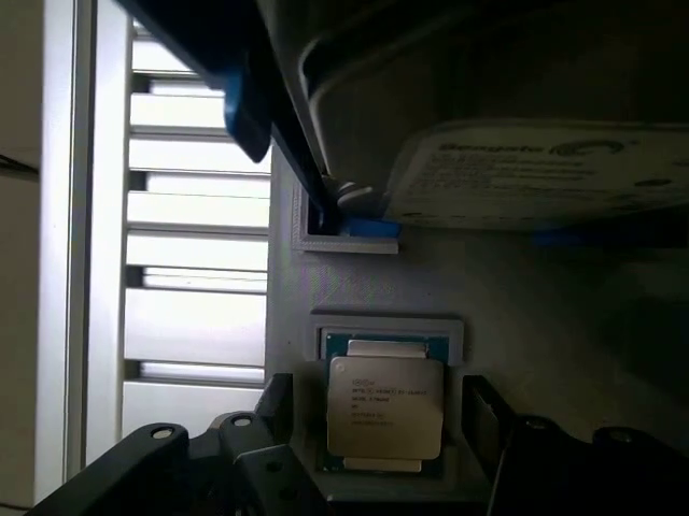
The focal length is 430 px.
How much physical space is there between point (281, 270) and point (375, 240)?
0.051 meters

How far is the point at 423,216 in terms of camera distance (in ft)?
0.391

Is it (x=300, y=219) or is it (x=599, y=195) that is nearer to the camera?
(x=599, y=195)

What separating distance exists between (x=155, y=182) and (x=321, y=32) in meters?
0.162

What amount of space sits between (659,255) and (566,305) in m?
0.040

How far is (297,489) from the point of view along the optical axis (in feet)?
0.238

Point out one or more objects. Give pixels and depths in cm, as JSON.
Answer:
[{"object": "cpu", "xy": [385, 407], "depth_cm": 15.1}, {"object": "large silver hard drive", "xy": [537, 177], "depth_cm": 6.5}]

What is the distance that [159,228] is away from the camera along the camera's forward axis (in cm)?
17.3

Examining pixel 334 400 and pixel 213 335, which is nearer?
pixel 334 400

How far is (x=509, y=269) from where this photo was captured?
0.162 meters

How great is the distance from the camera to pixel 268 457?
0.083 metres

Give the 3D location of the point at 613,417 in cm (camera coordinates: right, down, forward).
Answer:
(10.4, 6.0, 16.2)

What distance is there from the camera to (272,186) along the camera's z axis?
164 millimetres

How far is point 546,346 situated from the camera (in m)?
0.162

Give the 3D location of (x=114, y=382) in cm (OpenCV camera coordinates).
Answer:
(-9.5, 5.0, 17.4)

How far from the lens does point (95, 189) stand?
0.174 m

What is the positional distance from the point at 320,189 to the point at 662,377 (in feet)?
0.506

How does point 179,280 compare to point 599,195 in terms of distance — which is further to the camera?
point 179,280
